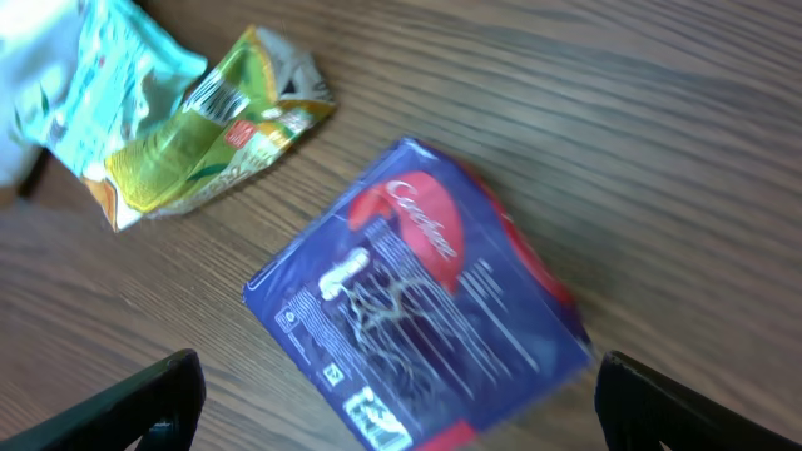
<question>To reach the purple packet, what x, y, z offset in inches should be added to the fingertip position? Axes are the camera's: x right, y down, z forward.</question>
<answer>(0.3, 0.1, 3.2)</answer>
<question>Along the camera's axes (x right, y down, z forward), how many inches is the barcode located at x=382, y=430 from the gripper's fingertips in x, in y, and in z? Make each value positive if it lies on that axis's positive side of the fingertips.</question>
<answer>(-0.3, 2.4, 3.6)</answer>
